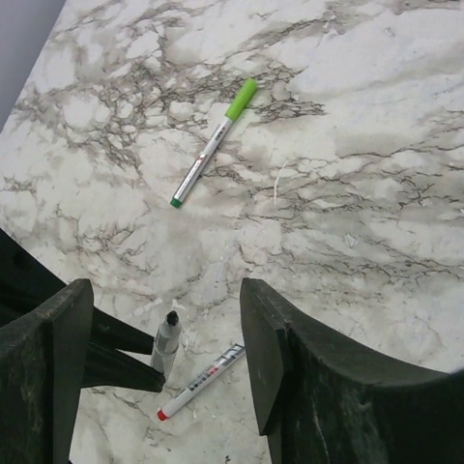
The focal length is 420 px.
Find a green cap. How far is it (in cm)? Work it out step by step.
Pixel: (250, 87)
Endpoints: (229, 118), (254, 81)
Span in pixels = √((254 - 229)² + (118 - 81)²) = 45 px
Real span ≈ 4.1 cm
Depth = focal length · real span / span in pixels = 420 · 4.1 / 45 = 38.3 cm
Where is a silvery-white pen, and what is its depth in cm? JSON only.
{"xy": [164, 347], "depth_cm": 19.3}
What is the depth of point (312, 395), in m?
0.070
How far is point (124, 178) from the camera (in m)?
0.473
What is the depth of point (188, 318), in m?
0.365
